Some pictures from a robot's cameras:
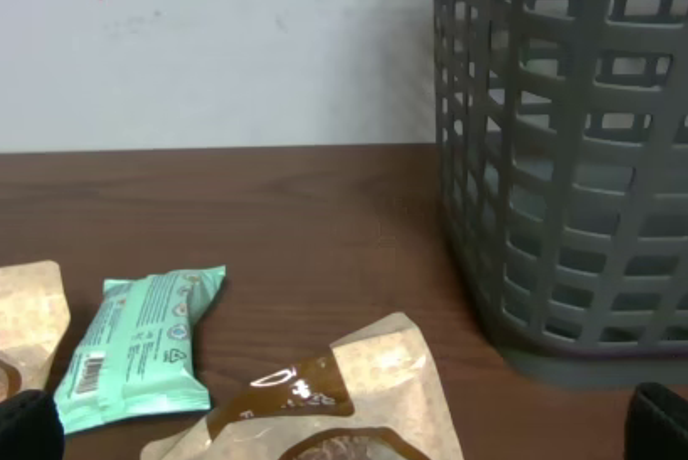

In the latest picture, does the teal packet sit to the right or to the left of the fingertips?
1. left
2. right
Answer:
1. left
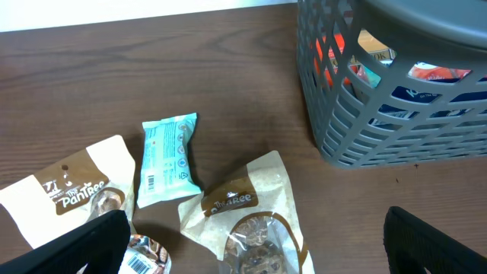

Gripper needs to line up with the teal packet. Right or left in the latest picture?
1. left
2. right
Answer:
1. left
